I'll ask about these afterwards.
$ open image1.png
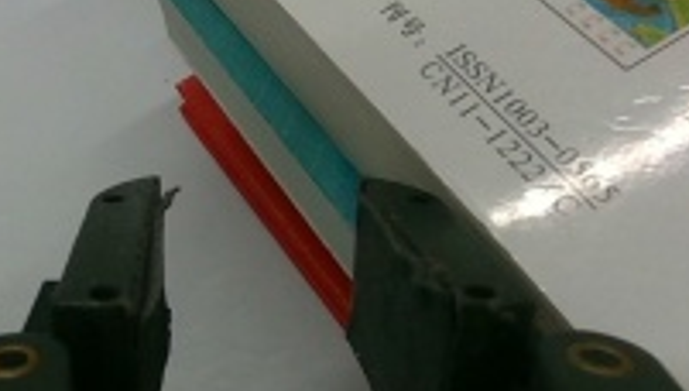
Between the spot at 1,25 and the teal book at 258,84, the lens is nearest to the teal book at 258,84.
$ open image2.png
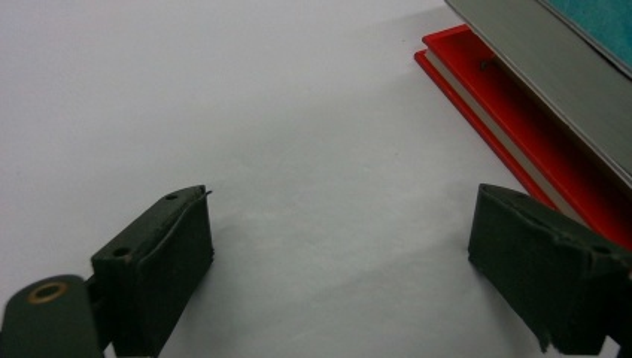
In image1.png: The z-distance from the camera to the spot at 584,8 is 4.6 inches.
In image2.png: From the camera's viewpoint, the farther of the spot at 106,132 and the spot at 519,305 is the spot at 106,132.
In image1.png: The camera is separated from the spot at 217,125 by 6.6 inches.
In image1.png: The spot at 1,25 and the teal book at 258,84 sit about 4.6 inches from each other.
